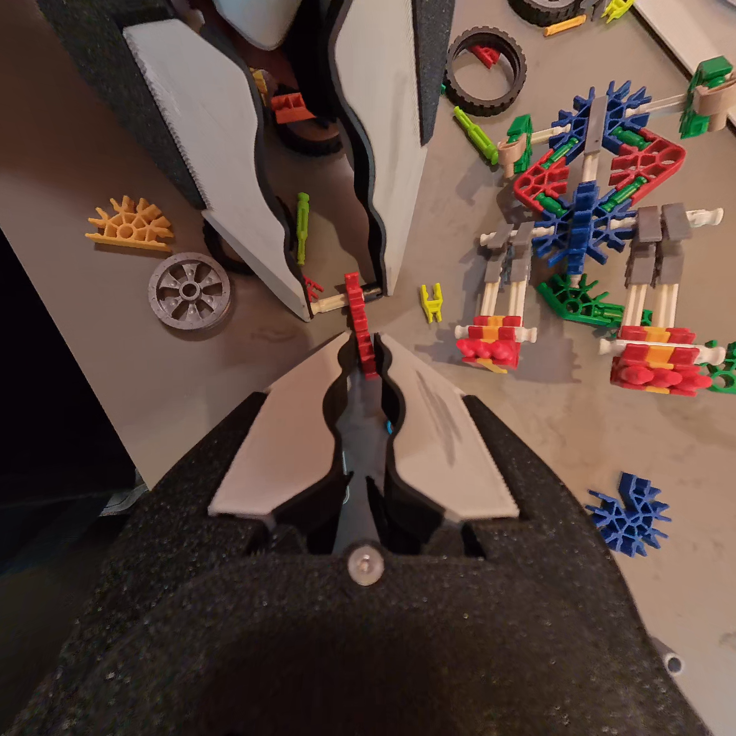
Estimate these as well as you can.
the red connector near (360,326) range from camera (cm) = 14
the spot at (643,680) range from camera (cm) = 4
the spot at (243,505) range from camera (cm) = 6
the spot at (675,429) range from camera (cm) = 16
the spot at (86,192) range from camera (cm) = 16
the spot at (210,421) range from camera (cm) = 15
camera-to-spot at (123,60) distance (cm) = 7
